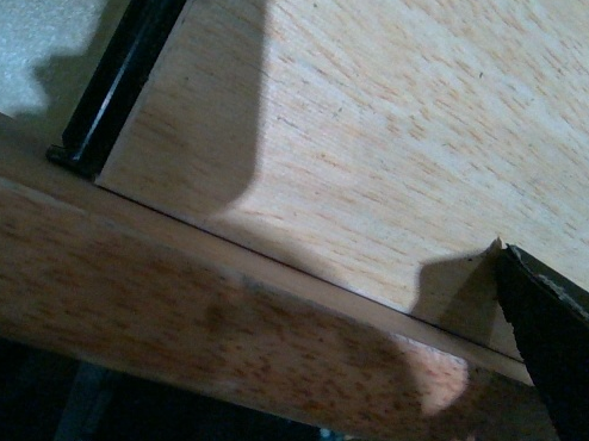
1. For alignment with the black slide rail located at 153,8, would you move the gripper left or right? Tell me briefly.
Hmm, left.
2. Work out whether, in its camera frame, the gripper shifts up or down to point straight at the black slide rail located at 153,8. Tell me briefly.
Up, in the camera frame.
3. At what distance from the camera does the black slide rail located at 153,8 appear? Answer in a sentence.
The black slide rail located at 153,8 sits about 2.8 inches away.
